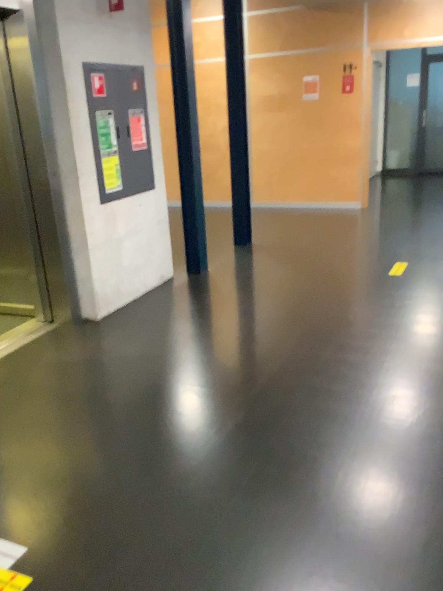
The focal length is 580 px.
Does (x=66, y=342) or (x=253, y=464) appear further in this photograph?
(x=66, y=342)

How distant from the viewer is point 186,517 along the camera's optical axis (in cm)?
221

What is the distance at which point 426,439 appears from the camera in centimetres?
263

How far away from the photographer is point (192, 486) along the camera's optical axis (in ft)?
7.85

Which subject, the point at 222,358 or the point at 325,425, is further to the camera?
the point at 222,358

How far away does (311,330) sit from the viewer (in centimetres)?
395

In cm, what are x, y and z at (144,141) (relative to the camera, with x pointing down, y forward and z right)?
(-127, 485, -63)

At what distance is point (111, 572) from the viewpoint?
1.95m

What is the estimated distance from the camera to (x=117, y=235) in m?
4.56

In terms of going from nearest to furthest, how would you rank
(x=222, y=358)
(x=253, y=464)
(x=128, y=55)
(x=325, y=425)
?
1. (x=253, y=464)
2. (x=325, y=425)
3. (x=222, y=358)
4. (x=128, y=55)

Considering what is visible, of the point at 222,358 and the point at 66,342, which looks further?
the point at 66,342

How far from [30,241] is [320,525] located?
3.00 metres

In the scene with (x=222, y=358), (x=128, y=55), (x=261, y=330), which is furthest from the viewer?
(x=128, y=55)

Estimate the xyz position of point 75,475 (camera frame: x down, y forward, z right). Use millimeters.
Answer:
(779, 2508, -632)

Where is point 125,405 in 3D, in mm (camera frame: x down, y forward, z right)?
(588, 3094, -512)

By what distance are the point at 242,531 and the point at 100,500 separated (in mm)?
605

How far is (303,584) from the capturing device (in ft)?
6.11

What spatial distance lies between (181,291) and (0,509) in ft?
9.16

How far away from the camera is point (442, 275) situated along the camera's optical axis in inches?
190

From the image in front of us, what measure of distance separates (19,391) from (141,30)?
3.03 metres

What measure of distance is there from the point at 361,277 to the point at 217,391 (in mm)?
2232

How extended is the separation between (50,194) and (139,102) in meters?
1.20

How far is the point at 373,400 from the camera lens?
3008 mm
